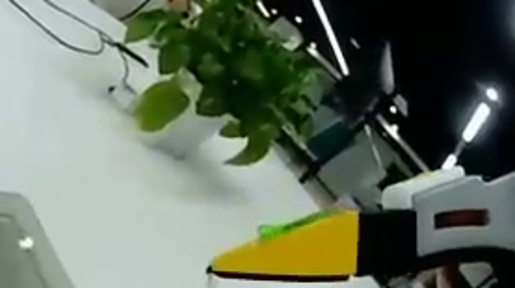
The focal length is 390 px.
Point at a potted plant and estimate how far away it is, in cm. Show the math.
Location: (227, 69)
Endpoints: (134, 114), (289, 50)
Size in pixels = sqrt((289 - 134)^2 + (114 - 50)^2) = 168 px
Physical size ≈ 27.0 cm
Depth = focal length * physical size / size in pixels = 390 * 27.0 / 168 = 62.7 cm
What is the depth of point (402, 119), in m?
5.24
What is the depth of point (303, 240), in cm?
11.9
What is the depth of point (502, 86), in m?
3.35
